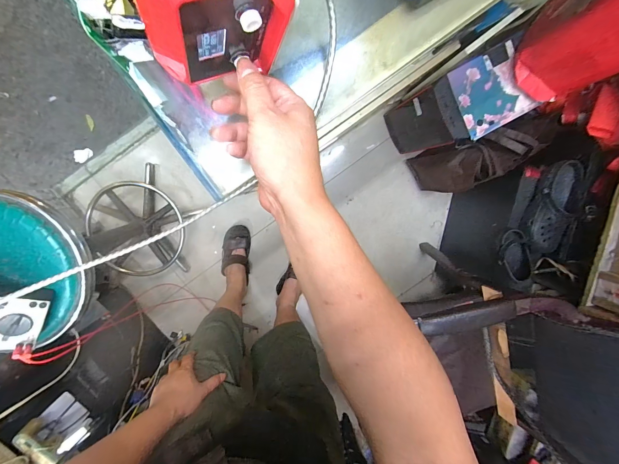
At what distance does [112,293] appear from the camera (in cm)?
124.2

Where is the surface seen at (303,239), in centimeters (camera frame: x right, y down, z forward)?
(-0.5, 0.6, 24.6)

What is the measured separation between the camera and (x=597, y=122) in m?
0.851

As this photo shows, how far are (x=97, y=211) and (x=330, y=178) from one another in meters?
0.976

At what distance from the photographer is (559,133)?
1036 mm

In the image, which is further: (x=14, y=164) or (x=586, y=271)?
(x=14, y=164)

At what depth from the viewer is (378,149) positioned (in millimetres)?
1258

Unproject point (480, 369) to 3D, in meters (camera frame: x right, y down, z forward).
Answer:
(0.541, 0.438, 0.924)

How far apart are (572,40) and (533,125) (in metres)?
0.515

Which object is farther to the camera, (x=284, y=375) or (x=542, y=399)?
(x=542, y=399)

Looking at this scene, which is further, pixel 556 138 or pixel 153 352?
pixel 153 352

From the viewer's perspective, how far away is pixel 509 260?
936 millimetres

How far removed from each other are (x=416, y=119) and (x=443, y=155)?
17.3 cm

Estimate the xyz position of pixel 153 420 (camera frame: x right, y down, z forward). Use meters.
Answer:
(-0.251, 0.302, 0.467)

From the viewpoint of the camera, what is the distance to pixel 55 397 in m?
0.757

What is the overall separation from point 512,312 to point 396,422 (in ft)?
1.743

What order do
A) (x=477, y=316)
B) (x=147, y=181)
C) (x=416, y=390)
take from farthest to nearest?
(x=147, y=181), (x=477, y=316), (x=416, y=390)

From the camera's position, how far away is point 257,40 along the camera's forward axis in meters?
0.260

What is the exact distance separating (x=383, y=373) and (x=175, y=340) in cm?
128.1

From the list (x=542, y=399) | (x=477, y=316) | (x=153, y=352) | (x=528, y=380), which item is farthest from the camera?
(x=153, y=352)

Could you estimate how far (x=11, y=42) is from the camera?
3.838 ft

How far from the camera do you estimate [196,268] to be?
4.133ft
